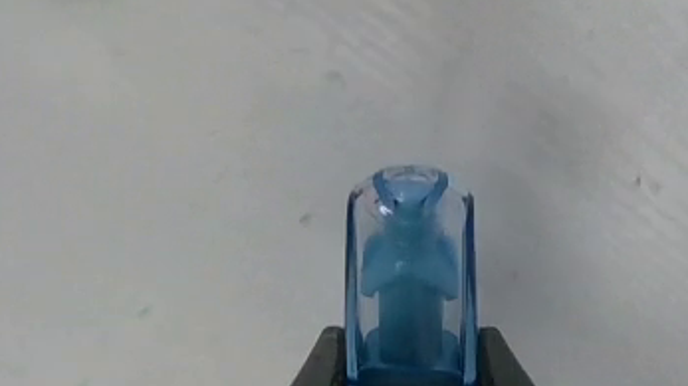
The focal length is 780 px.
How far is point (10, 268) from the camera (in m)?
0.201
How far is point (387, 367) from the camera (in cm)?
13.1
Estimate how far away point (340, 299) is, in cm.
19.4
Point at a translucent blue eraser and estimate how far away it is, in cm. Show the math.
Pixel: (407, 248)
Endpoints: (347, 345), (476, 345)
Span in the image = 476 - 347 = 129 px
Real span ≈ 2.2 cm
Distance = focal length · real span / span in the image = 780 · 2.2 / 129 = 13.3 cm
